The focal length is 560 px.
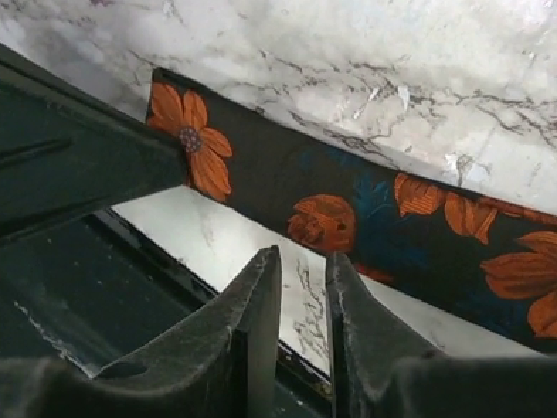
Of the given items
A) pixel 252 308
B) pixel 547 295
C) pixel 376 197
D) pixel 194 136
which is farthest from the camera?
pixel 194 136

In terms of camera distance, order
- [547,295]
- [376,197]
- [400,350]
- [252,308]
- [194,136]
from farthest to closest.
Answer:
[194,136] → [376,197] → [547,295] → [252,308] → [400,350]

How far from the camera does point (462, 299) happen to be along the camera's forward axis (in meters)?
0.157

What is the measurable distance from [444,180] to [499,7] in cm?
5.0

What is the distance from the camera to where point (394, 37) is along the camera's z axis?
0.161m

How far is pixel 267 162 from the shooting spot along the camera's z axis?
0.181m

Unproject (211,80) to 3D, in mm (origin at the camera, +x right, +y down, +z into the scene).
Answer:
(-23, -46, 198)

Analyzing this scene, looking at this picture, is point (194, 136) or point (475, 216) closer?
point (475, 216)

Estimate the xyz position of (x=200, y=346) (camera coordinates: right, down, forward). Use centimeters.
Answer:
(-1.2, 2.2, 9.0)

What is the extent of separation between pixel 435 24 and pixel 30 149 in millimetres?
122

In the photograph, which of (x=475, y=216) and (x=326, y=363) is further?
(x=326, y=363)

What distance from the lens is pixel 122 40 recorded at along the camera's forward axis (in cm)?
21.5

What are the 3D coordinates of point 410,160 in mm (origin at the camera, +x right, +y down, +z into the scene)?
(40, -15, 166)

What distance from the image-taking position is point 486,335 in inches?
6.37

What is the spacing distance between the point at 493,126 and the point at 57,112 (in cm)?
12.5

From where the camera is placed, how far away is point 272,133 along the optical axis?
18.2cm

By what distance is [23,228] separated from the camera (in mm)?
172

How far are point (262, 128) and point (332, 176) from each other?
0.097ft

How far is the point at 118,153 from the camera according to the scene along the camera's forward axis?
0.174 m

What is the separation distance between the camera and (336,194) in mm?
172

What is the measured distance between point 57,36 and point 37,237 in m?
0.092

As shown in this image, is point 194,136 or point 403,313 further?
point 194,136

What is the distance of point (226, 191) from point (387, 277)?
0.201ft
